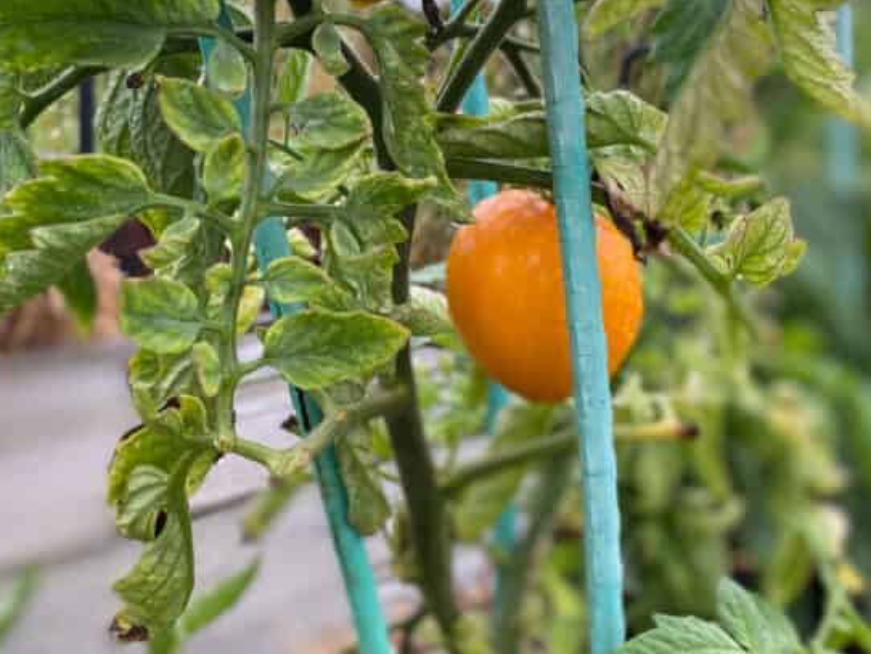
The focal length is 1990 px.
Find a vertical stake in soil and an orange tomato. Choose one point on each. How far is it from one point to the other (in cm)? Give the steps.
Vertical stake in soil: at (561, 163), depth: about 57.2 cm
Orange tomato: at (532, 293), depth: about 62.3 cm
Offset in the image plane: about 4.0 cm
Depth offset = 62.3 - 57.2 = 5.1 cm
Straight-line distance = sqrt(offset in the image plane^2 + depth offset^2) = sqrt(4.0^2 + 5.1^2) = 6.5 cm
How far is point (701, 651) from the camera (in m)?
0.591
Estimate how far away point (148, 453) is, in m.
0.516
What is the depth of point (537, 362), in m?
0.637
